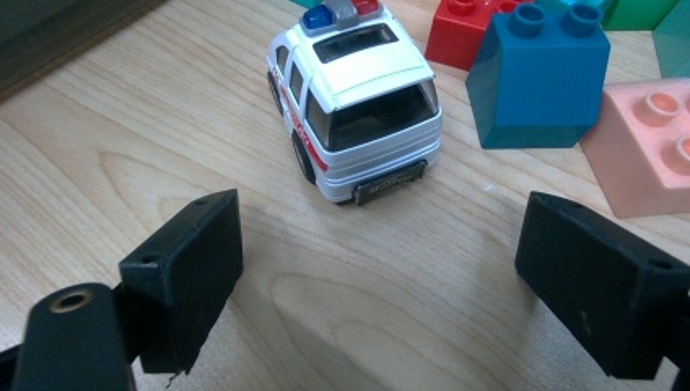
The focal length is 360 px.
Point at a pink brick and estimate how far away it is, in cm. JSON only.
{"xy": [651, 147], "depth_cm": 9.7}
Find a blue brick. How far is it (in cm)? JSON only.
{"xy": [537, 74], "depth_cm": 10.4}
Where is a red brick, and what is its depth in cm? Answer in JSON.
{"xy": [459, 28], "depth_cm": 12.4}
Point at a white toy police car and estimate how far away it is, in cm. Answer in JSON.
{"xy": [358, 90], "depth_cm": 8.2}
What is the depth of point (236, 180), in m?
0.115
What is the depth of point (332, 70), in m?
0.085
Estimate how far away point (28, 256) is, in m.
0.103
